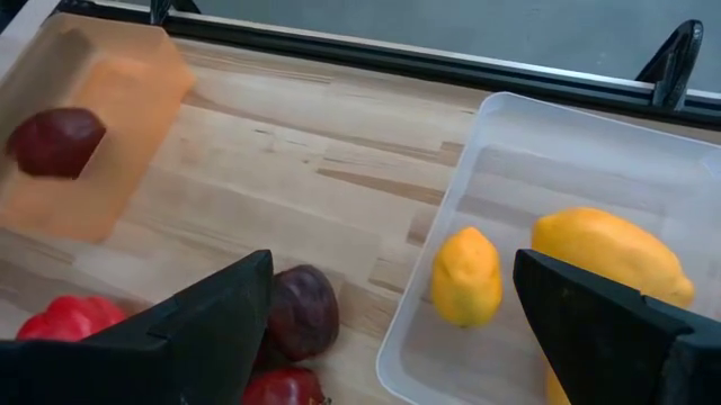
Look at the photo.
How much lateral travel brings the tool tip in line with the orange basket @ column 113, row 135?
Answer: 27.0 centimeters to the left
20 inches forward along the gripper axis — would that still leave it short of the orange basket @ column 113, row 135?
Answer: nope
